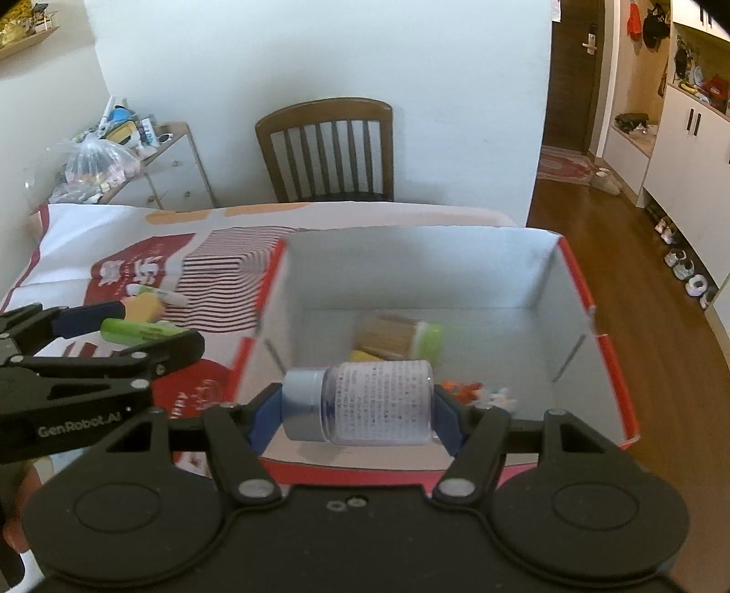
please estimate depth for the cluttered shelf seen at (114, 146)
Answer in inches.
28 in

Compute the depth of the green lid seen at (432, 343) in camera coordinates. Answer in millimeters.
299 mm

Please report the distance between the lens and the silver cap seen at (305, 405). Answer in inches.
5 in

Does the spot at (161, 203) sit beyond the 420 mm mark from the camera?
yes

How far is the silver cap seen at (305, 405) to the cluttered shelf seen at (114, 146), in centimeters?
105 cm

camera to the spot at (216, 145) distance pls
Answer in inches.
44 in

